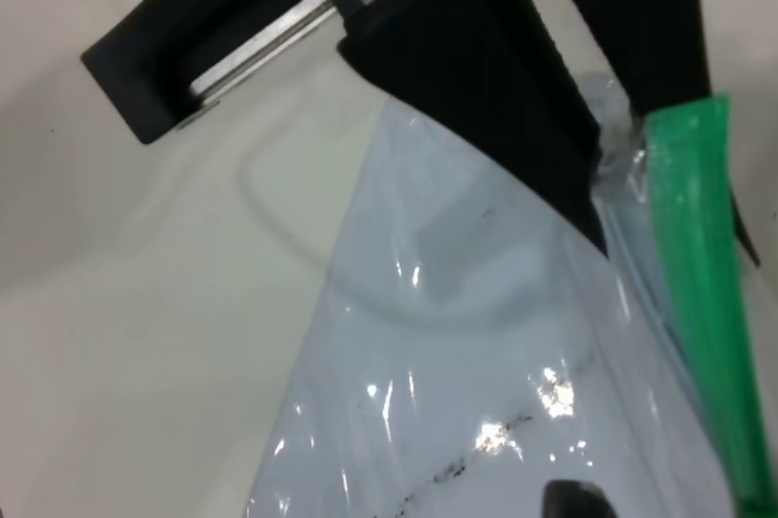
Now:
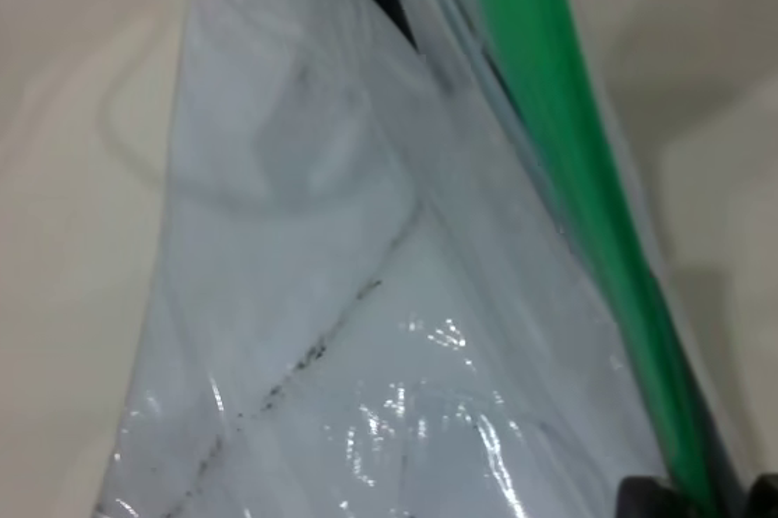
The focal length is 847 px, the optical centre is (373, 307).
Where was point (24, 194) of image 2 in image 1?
[168, 199]
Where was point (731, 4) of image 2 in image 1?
out of view
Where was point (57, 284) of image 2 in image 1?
[203, 279]
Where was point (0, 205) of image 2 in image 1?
[146, 209]
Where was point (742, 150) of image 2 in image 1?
out of view
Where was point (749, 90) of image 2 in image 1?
out of view
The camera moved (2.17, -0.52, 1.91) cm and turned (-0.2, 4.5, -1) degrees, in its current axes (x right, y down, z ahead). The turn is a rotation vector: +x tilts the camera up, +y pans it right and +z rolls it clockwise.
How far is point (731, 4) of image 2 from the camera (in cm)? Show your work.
In image 1: out of view, so can't triangulate
Depth by eye: about 23.2 cm
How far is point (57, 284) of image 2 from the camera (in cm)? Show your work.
In image 1: (203, 279)
Lens distortion: small
Corrected for the turn = (203, 279) rotated by (0.2, -4.5, 1) degrees = (133, 272)
Disparity in x = 133 - 57 = 76 px
Pixels from centre = 133 - 373 = -240 px
Depth = (focal length * move right - pixels from centre * move ahead) / disparity = (847 * 2.17 - (-240) * 1.91) / 76 = (1837.99 - (-458.4)) / 76 = 2296.39 / 76 = 30.2 cm
